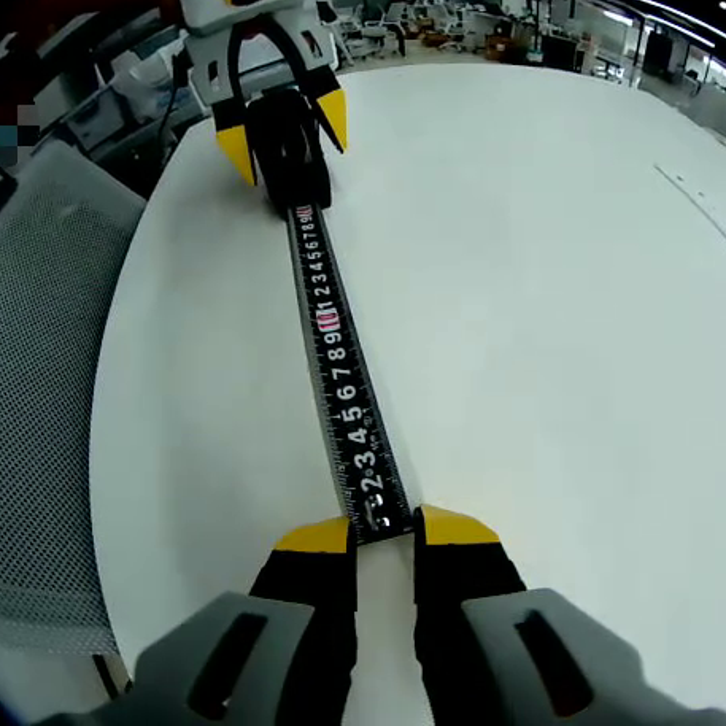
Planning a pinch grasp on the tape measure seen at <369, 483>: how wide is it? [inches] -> about 1.0 inches
